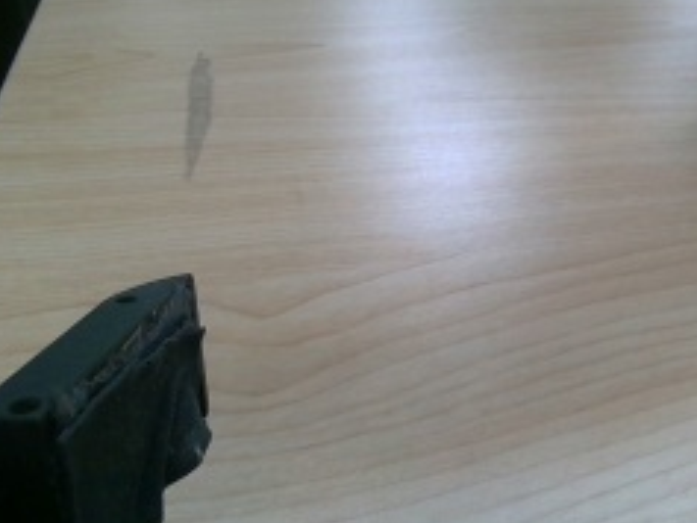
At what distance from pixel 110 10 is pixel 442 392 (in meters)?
0.27

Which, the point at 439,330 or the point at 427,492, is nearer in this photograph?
the point at 427,492

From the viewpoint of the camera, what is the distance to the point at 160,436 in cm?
8.4

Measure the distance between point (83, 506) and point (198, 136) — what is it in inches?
7.37

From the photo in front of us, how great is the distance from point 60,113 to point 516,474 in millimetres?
212

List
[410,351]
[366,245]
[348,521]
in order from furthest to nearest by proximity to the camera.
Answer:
[366,245], [410,351], [348,521]

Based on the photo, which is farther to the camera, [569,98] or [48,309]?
[569,98]

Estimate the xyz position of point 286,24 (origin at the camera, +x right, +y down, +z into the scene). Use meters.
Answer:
(-0.028, -0.111, 0.310)

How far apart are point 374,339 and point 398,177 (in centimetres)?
7.2

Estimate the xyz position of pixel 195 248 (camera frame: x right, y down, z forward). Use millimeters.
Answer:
(-44, -4, 194)

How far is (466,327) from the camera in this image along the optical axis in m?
0.17

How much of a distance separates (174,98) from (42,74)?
5.9 cm

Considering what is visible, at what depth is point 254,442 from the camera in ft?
0.47

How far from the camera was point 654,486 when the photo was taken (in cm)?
13.1

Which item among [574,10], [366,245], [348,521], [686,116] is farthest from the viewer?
[574,10]

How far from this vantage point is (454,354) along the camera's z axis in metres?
0.16

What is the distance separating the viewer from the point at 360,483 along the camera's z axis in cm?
13.5

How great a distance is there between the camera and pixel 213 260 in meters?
0.19

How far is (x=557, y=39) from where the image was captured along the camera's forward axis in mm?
298

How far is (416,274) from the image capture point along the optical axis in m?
0.18

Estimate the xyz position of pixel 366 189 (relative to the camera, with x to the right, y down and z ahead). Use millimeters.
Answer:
(6, -24, 214)

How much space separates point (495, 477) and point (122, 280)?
0.376ft

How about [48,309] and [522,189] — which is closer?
[48,309]
